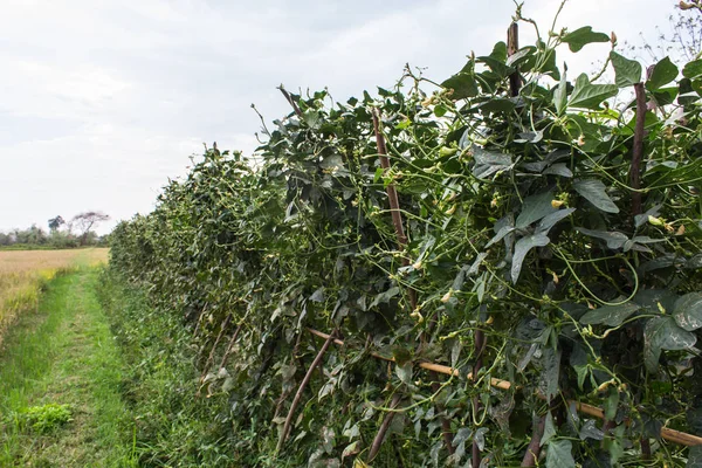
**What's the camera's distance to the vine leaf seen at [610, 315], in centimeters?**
131.0 centimeters

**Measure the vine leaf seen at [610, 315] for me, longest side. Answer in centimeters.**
12.4 centimeters

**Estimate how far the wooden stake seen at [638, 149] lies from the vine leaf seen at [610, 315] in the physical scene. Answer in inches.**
14.0 inches

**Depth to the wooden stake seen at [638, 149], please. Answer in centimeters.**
133.6 centimeters

